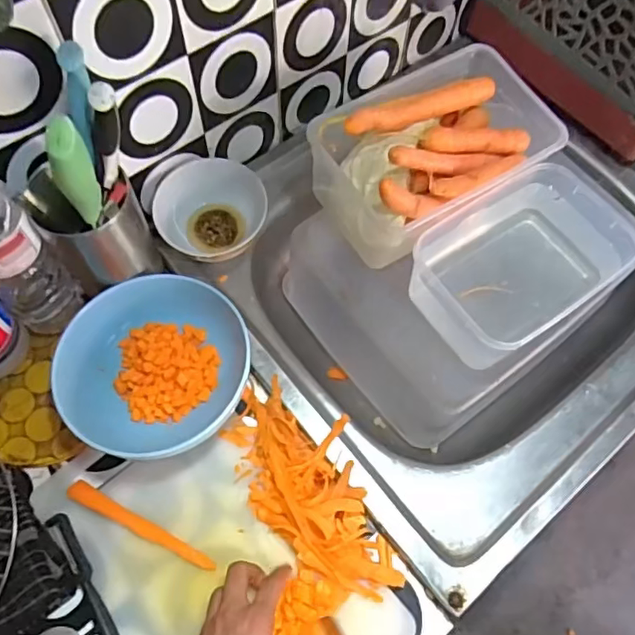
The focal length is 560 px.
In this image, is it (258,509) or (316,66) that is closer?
(258,509)

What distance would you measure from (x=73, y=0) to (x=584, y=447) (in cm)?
58.3

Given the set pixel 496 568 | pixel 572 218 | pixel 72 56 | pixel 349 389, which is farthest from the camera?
pixel 349 389

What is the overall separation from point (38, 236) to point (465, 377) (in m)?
0.417

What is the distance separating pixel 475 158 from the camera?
0.565 meters

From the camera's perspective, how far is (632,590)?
4.019 ft

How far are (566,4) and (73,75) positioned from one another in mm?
529

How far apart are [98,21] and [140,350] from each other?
0.939 feet

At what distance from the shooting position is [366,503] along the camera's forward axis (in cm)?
52.0

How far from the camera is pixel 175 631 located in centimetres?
47.8

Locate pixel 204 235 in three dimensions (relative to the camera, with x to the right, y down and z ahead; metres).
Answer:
(-0.124, -0.091, 0.615)

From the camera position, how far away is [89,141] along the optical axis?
444mm

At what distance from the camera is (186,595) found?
1.600 ft

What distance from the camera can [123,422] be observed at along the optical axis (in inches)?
20.57

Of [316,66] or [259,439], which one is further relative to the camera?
[316,66]

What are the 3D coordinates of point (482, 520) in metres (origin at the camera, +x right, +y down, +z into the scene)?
(0.156, 0.191, 0.524)

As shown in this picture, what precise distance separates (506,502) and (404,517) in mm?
100

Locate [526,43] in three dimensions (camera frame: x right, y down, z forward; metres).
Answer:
(0.256, -0.336, 0.683)

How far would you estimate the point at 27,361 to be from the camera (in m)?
0.566

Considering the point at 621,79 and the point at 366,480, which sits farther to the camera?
the point at 621,79

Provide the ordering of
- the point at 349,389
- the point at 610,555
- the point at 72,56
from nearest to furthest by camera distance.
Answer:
the point at 72,56 < the point at 349,389 < the point at 610,555

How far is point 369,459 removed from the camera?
1.774ft

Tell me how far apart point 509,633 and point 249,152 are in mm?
1124
